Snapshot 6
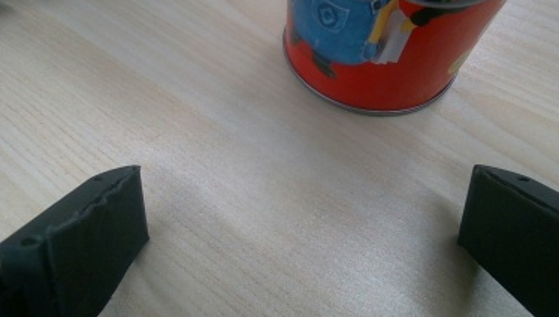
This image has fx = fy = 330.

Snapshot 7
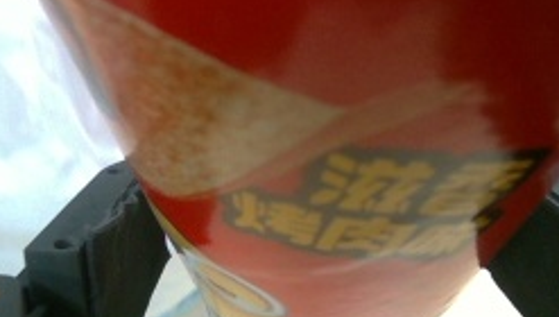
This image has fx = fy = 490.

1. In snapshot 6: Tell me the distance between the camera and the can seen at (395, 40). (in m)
approx. 0.088 metres
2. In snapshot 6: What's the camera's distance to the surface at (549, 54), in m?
approx. 0.131 metres
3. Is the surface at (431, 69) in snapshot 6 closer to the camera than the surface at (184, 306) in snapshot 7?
yep
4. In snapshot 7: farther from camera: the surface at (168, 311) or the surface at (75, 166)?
the surface at (168, 311)
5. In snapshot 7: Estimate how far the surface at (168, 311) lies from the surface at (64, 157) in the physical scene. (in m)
approx. 0.125 metres
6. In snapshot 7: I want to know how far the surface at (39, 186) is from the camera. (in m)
approx. 0.158 metres
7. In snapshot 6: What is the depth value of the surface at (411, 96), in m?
approx. 0.109 metres
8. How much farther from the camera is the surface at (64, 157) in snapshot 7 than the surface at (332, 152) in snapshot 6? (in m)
0.045 metres
